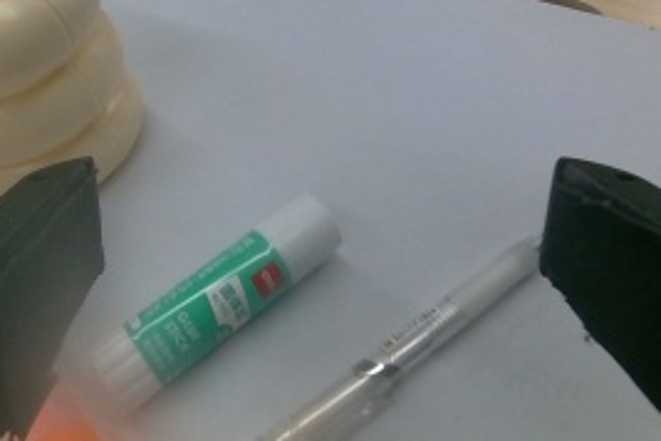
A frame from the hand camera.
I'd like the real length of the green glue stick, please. My estimate is 9.5 cm.
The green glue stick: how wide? Maybe 2.4 cm.
